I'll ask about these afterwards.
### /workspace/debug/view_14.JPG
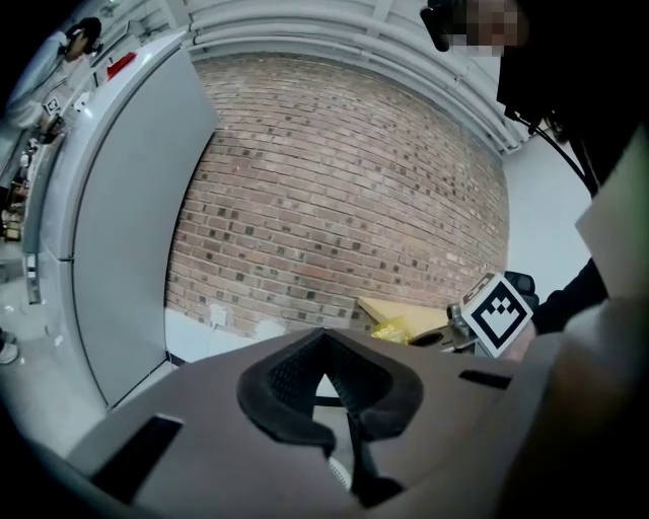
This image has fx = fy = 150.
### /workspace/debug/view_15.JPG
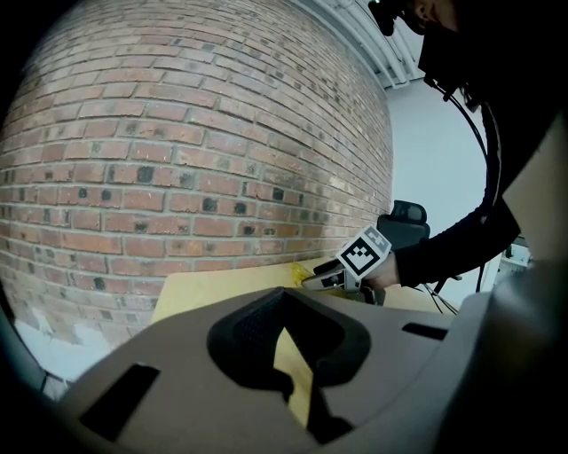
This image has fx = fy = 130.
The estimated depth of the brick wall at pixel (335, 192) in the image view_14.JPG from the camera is 75 cm.
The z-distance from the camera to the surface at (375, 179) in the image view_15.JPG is 87 cm.
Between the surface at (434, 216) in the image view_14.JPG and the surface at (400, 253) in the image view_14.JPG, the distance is 37 cm.
